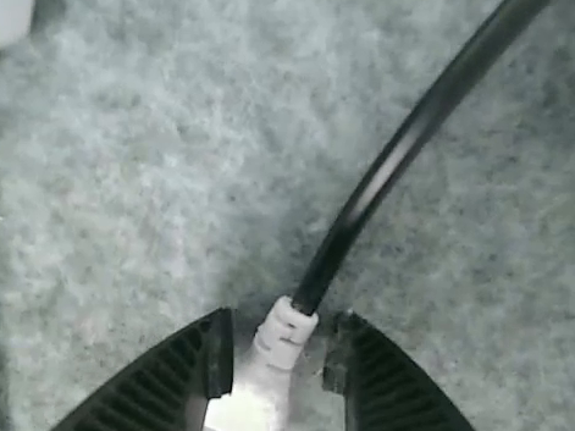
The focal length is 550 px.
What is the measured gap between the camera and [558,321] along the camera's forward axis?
12.8cm

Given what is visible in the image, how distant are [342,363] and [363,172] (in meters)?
0.039

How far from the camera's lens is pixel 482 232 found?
11.9 cm

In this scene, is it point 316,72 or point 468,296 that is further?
point 468,296

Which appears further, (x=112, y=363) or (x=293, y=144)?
(x=112, y=363)

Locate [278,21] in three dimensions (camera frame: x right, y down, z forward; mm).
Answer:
(-2, -35, 101)

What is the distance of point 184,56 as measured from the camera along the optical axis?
0.337ft

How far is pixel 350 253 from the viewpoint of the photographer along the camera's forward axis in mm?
120

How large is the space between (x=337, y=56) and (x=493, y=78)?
0.029 m

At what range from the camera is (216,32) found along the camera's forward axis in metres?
0.101

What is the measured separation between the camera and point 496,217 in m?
0.117

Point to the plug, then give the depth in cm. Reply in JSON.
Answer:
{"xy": [254, 407], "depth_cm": 13.3}

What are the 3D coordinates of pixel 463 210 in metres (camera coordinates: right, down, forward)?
(0.036, -0.001, 0.117)

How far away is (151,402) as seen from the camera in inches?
3.81

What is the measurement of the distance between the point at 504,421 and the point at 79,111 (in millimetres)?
124

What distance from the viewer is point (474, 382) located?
135 millimetres
